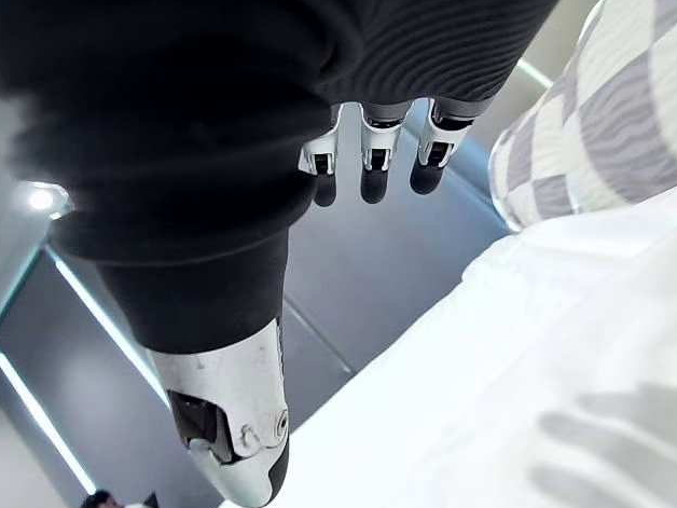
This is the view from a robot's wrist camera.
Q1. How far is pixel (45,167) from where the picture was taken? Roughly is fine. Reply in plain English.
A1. The range from the camera to pixel (45,167) is 5 centimeters.

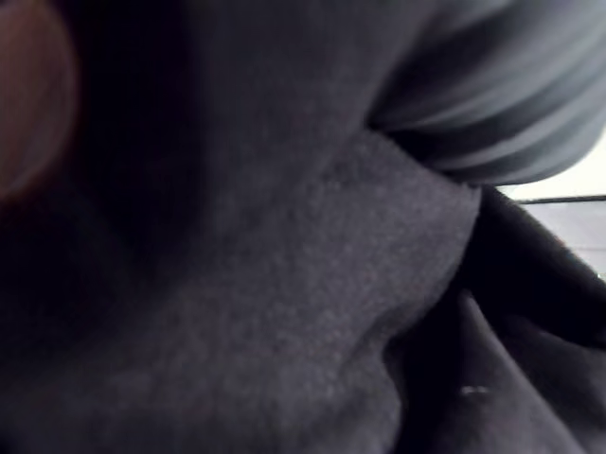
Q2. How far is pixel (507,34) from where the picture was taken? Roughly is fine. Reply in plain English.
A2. The range from the camera to pixel (507,34) is 6 centimeters.

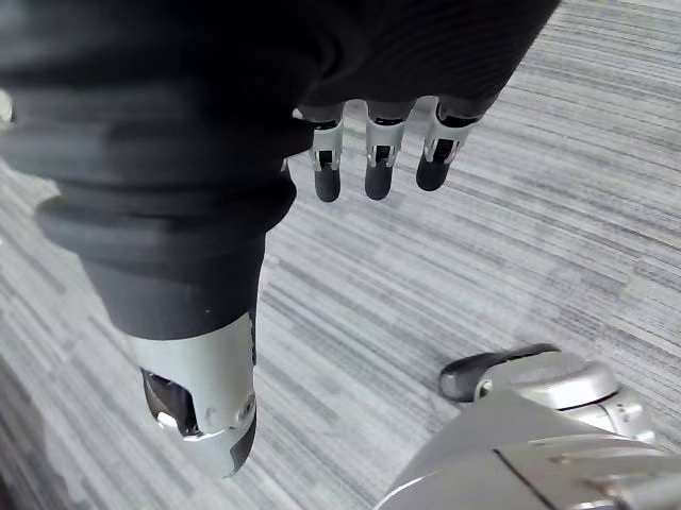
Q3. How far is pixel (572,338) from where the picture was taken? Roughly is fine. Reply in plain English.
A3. The range from the camera to pixel (572,338) is 50 centimeters.

